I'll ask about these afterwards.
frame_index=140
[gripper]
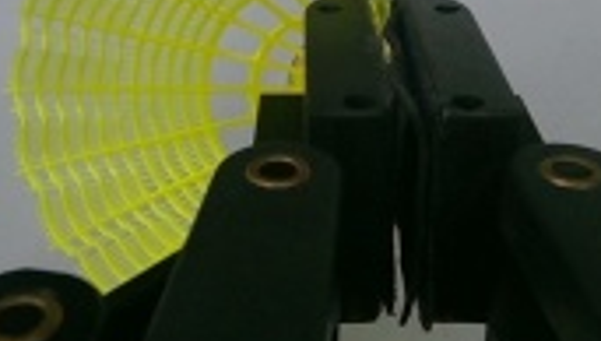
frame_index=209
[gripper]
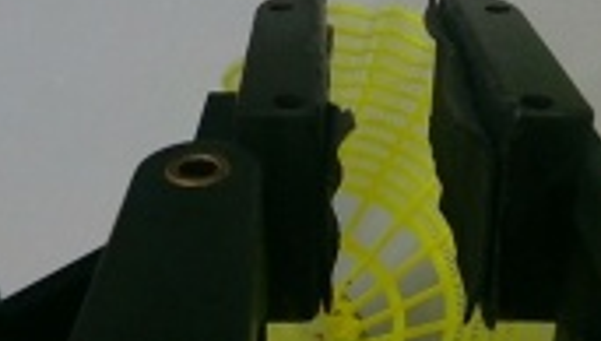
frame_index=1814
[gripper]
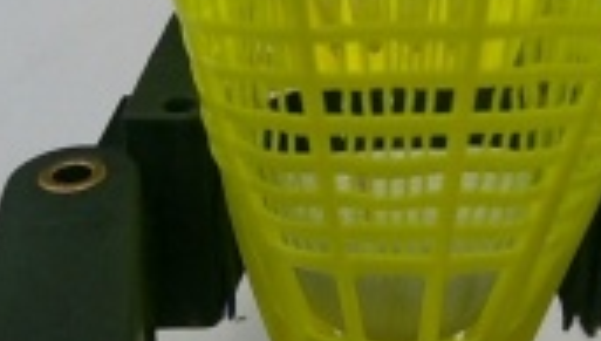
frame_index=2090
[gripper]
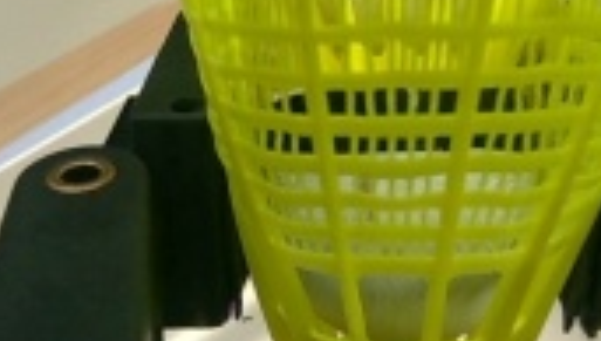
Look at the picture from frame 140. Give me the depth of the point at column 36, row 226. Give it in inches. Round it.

Close to 8 inches.

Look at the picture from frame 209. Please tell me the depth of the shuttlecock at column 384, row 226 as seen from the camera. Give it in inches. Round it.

6 inches, roughly.

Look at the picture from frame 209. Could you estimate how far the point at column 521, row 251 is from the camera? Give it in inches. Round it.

Estimated at 3 inches.

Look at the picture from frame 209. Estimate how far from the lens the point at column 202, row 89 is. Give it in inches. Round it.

About 8 inches from the camera.

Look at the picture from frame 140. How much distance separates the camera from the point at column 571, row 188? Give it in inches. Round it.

I'd say 3 inches.

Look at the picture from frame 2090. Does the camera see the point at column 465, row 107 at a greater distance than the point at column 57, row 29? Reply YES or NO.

NO.

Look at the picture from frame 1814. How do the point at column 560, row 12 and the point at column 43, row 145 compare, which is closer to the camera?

The nearer one is the point at column 560, row 12.

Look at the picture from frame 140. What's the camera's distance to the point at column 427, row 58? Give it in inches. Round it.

4 inches.

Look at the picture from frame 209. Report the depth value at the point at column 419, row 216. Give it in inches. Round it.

6 inches, roughly.

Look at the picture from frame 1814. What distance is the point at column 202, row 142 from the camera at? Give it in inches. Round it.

Depth: 3 inches.

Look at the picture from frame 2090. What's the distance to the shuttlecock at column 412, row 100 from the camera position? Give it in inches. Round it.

Close to 3 inches.

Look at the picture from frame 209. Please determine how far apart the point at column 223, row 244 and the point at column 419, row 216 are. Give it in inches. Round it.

Around 4 inches, point to point.

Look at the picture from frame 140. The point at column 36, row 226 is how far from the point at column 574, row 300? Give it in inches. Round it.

That's roughly 6 inches.

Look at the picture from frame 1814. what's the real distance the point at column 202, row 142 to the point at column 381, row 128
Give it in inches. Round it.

It comes to 1 inch.

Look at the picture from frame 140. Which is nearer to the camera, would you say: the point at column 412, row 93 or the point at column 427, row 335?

The closer one is the point at column 412, row 93.

